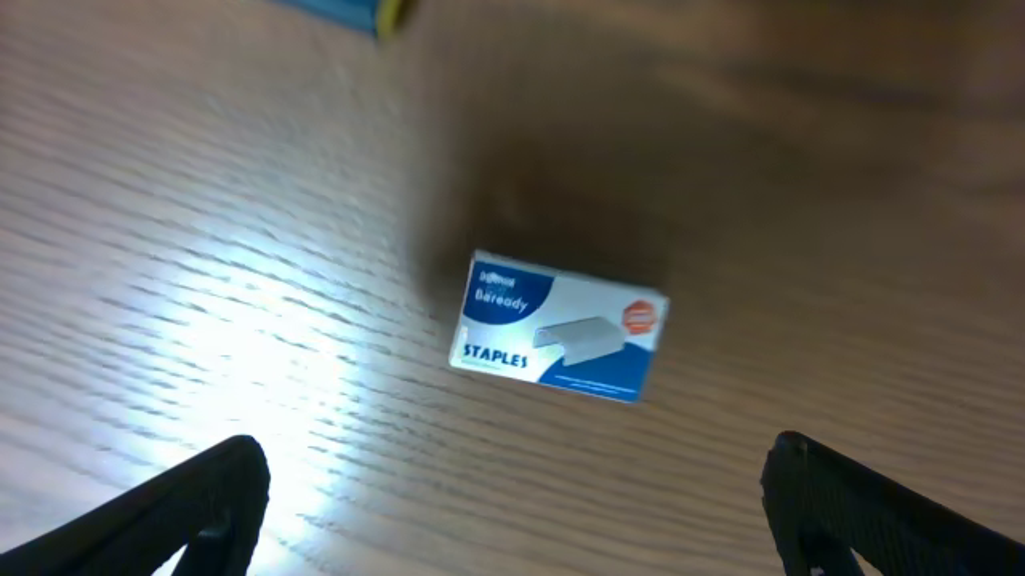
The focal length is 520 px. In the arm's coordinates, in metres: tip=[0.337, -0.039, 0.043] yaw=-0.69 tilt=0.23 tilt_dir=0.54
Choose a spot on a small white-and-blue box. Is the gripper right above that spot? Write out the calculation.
Small white-and-blue box: at (561, 328)
Going straight down, the gripper lands at: (495, 383)
Gap right in the picture ≈ 0.016 m
Gap up in the picture ≈ 0.016 m
Picture right, in the arm's axes = (cos(yaw), sin(yaw)) = (cos(-0.69), sin(-0.69)) = (0.771, -0.637)
Picture up, in the arm's axes = (-sin(yaw), cos(yaw)) = (0.637, 0.771)
Move = gap right × picture right + gap up × picture up = 0.016 × (0.771, -0.637) + 0.016 × (0.637, 0.771) = (0.023, 0.002) m
New position = tip + move = (0.337, -0.039) + (0.023, 0.002) = (0.360, -0.037) m
Length of the move = √(0.023² + 0.002²) = 0.023 m
Lined up (within 0.02 m)? 0.023 ≥ 0.02, so no
